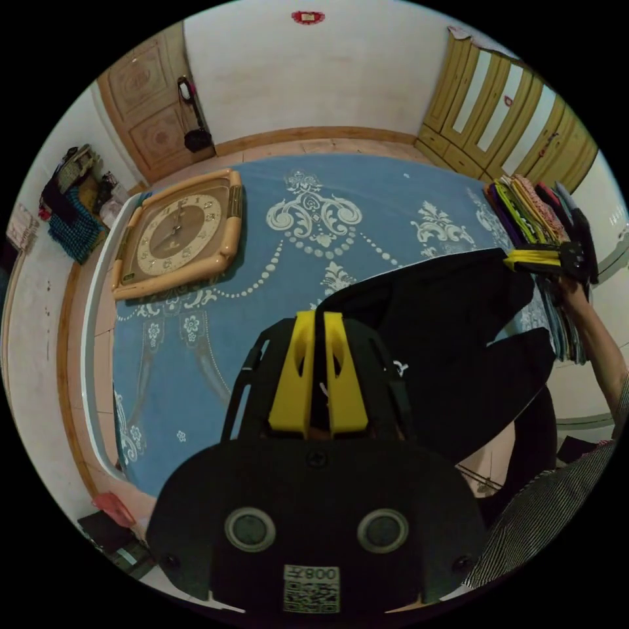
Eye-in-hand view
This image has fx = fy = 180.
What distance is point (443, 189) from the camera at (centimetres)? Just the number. 49.5
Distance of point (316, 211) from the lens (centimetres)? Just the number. 41.8
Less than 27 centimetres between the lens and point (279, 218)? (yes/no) No
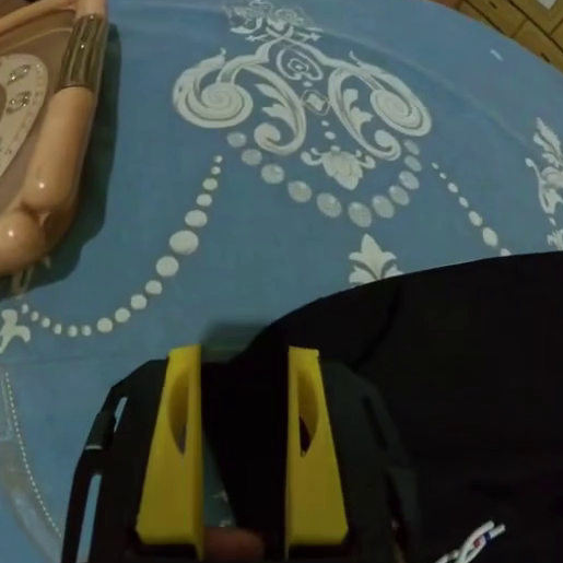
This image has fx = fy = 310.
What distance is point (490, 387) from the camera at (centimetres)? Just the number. 18.7
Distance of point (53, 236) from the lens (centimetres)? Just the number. 16.5
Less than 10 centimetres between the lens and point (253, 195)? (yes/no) No
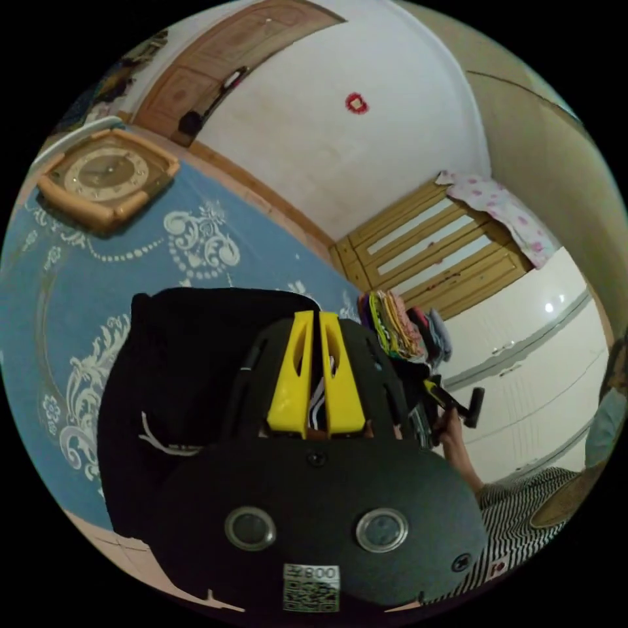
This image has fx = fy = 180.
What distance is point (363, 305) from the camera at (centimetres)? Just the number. 103.9
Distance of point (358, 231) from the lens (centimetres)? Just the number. 251.9
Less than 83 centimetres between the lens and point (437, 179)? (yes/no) No
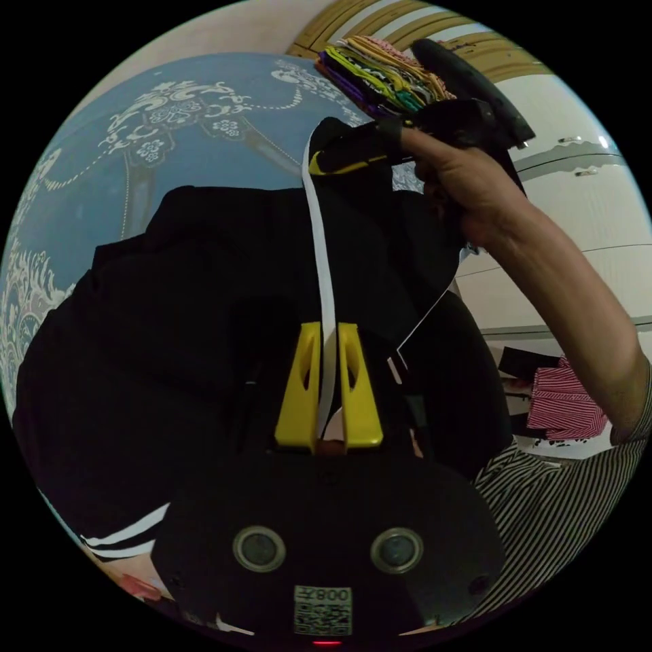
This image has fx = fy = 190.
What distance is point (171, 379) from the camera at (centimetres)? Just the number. 9.5
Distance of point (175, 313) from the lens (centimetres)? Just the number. 9.9
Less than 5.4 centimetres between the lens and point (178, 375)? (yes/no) No
